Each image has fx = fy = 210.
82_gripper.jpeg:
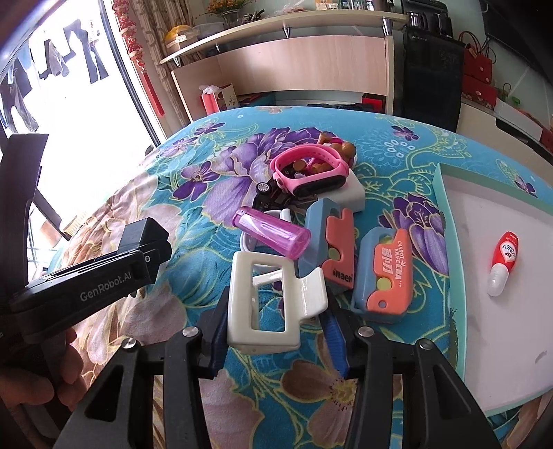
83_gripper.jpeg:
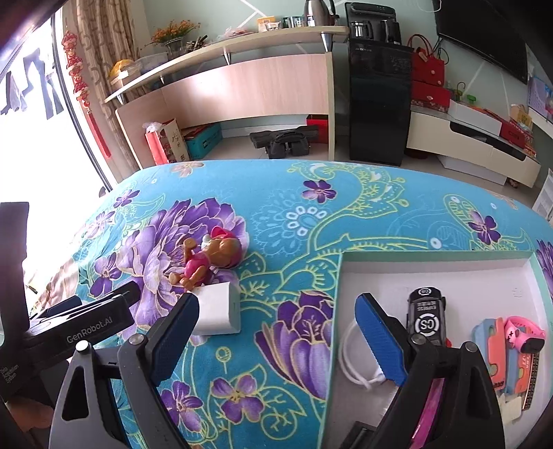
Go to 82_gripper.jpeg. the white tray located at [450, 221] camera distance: 12.8 centimetres
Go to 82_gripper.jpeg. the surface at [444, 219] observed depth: 14.3 centimetres
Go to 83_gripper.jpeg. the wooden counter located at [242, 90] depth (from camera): 109.2 centimetres
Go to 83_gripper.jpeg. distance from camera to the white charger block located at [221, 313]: 15.3 centimetres
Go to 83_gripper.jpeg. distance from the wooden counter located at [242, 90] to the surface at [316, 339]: 140.0 centimetres
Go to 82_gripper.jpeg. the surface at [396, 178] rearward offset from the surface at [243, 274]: 10.2 centimetres
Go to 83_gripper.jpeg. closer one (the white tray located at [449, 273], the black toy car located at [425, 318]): the black toy car
